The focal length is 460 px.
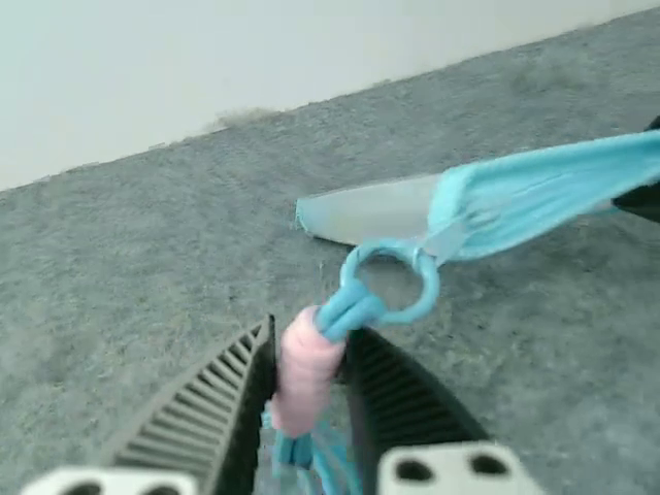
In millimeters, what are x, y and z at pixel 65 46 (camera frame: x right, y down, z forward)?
(-209, -161, 370)

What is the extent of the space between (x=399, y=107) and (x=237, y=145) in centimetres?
15.9

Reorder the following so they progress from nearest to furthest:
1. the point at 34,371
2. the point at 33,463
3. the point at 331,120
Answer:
the point at 33,463 < the point at 34,371 < the point at 331,120

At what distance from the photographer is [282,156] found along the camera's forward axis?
0.41 meters

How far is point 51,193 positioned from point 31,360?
0.19 metres

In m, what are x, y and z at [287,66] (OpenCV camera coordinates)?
(-0.038, -0.169, 0.430)

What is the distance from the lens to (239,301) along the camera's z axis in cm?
29.2

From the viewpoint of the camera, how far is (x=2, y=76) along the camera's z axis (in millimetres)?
371

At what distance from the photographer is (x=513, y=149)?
1.217ft

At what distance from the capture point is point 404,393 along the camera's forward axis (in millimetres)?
99

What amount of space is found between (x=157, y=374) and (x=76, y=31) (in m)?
0.28

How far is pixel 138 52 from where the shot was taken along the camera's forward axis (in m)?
0.39

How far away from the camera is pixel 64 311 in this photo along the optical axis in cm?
30.8

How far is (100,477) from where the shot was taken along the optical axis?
0.231 ft

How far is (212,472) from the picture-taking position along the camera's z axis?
76mm

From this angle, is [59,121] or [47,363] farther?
[59,121]

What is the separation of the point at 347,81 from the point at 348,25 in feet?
0.17

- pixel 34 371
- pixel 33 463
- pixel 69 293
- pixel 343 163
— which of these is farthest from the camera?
pixel 343 163

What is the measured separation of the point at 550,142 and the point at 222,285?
275 mm

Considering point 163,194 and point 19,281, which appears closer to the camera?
point 19,281

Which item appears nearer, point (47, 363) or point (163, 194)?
point (47, 363)

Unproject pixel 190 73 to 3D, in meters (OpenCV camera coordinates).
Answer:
(-0.122, -0.154, 0.411)

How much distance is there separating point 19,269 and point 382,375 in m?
0.34
